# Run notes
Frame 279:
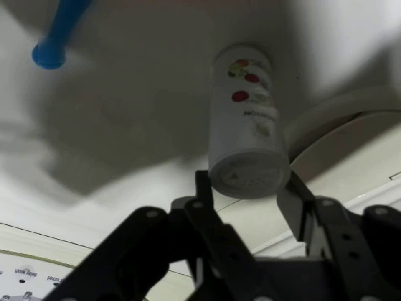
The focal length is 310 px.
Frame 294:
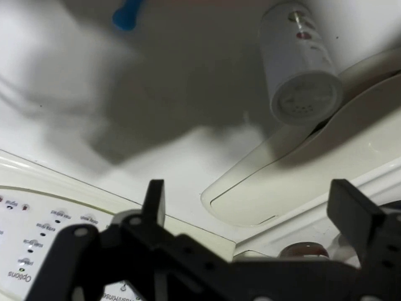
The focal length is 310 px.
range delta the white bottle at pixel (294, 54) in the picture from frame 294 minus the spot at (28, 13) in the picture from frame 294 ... -5 centimetres
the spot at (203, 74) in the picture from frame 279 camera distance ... 21 centimetres
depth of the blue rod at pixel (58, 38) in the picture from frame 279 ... 18 centimetres
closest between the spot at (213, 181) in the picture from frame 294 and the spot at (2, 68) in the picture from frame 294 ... the spot at (2, 68) in the picture from frame 294
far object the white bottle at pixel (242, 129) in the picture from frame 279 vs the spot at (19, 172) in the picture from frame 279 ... the spot at (19, 172) in the picture from frame 279
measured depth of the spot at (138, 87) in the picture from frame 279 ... 22 centimetres
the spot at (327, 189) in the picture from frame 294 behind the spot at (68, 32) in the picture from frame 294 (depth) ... 14 centimetres
